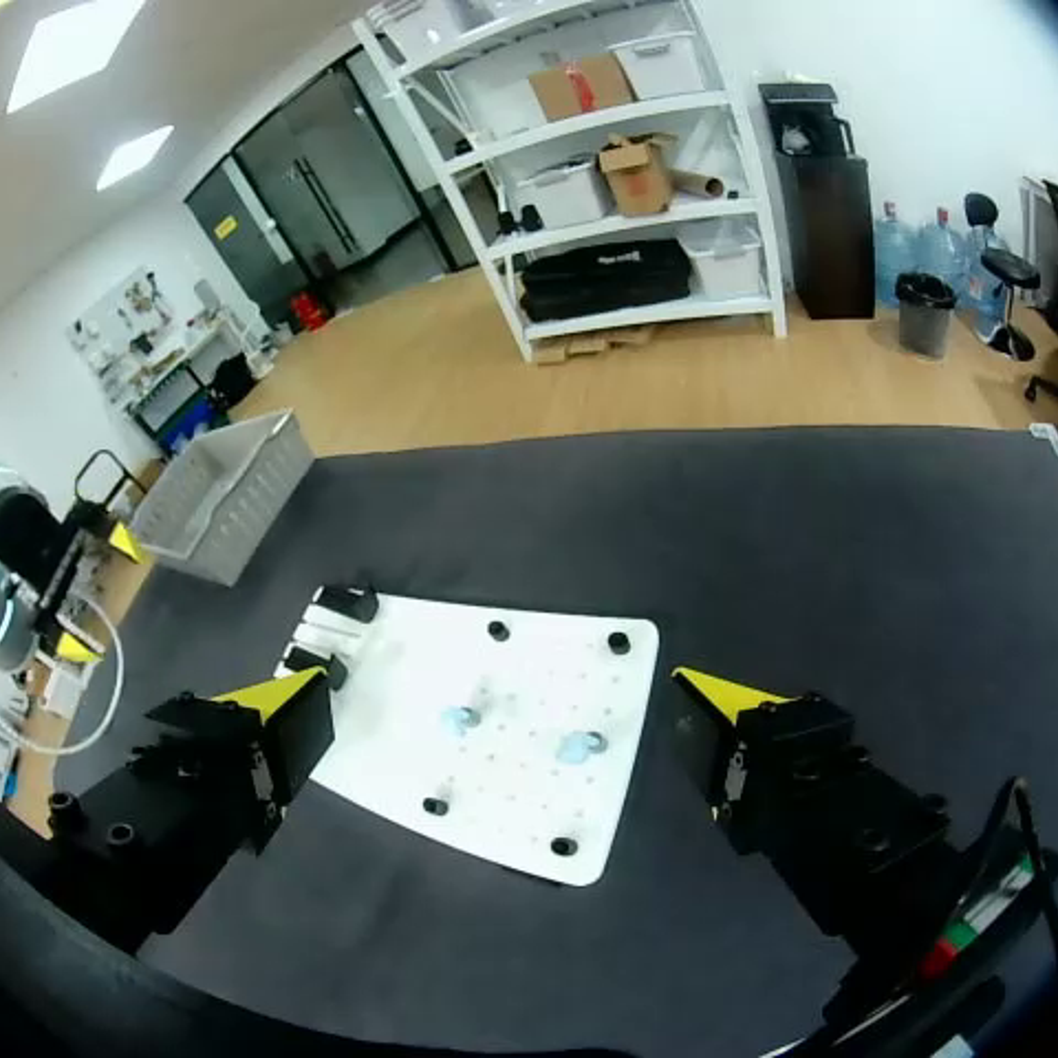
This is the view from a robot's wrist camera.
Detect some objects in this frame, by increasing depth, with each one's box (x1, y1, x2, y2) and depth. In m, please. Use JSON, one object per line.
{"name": "white perforated board", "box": [289, 595, 659, 886], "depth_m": 0.251}
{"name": "white plastic basket", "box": [132, 412, 313, 586], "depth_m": 0.640}
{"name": "black cabinet", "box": [776, 152, 875, 320], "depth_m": 1.146}
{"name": "cardboard box", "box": [600, 134, 672, 216], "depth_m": 1.207}
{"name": "white metal shelf", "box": [487, 194, 756, 260], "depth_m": 1.309}
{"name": "white storage box", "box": [518, 154, 613, 229], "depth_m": 1.387}
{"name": "white storage box", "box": [679, 220, 765, 300], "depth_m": 1.447}
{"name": "white metal shelf", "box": [525, 293, 774, 342], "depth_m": 1.651}
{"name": "black bag", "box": [520, 238, 692, 322], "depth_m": 1.783}
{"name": "black bag", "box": [209, 355, 256, 412], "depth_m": 3.646}

